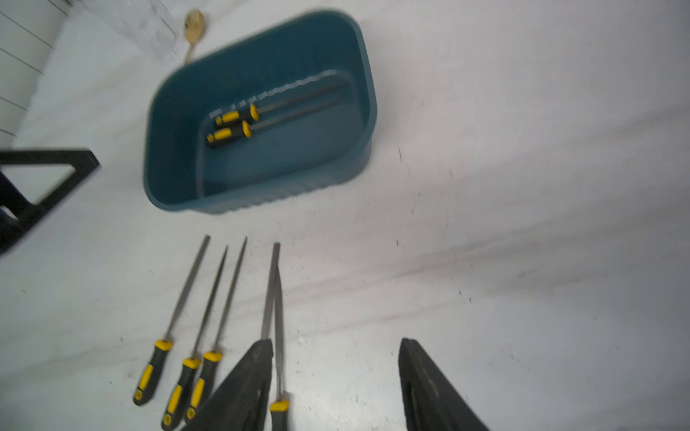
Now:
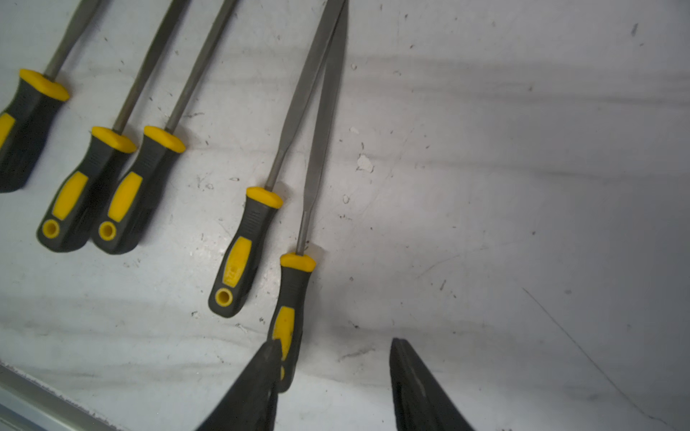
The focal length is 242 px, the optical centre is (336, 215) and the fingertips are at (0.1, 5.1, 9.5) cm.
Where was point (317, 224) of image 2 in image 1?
[286, 379]
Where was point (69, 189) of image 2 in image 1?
[174, 395]
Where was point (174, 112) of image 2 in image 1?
[215, 340]
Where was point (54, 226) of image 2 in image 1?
[168, 417]
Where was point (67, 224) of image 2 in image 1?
[173, 415]
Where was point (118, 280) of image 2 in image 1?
out of view
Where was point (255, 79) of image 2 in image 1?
[247, 313]
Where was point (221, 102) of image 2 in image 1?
[234, 328]
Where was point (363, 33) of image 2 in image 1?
[287, 279]
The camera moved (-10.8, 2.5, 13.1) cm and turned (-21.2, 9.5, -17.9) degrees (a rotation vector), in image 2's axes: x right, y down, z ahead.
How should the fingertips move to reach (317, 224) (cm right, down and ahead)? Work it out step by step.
In image 1: (286, 379)
Lens distortion: small
With the camera's turn undone = (286, 379) rotated by (21.2, -9.5, 17.9) degrees = (222, 251)
Disparity in x = 222 - 317 = -95 px
Pixels from centre = 222 - 336 = -114 px
Depth = (focal length * move right - pixels from centre * move ahead) / disparity = (242 * (-10.8) - (-114) * 13.1) / (-95) = (-2613.6 - (-1493.4)) / (-95) = -1120.2 / (-95) = 11.8 cm
Right of the camera = (x - centre x) * depth / focal length = (317 - 336) * 11.8 / 242 = -0.9 cm
Down from the camera = (y - centre y) * depth / focal length = (224 - 215) * 11.8 / 242 = 0.4 cm
Offset = (right, down, depth) - fingertips = (-0.9, 0.4, 11.8) - (0.1, 5.1, 9.5) = (-1.0, -4.7, 2.3) cm
If I closed now, would that point be between the fingertips? no
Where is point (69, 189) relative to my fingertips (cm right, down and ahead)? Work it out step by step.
In image 1: (174, 395)
Lens distortion: small, but non-square pixels can throw off triangulation
Depth ~ 11.2 cm
Right of the camera = (x - centre x) * depth / focal length = (69 - 336) * 11.2 / 242 = -12.4 cm
Down from the camera = (y - centre y) * depth / focal length = (189 - 215) * 11.2 / 242 = -1.2 cm
Offset = (right, down, depth) - fingertips = (-12.4, -1.2, 11.2) - (0.1, 5.1, 9.5) = (-12.5, -6.3, 1.7) cm
If I closed now, would that point be between the fingertips? no
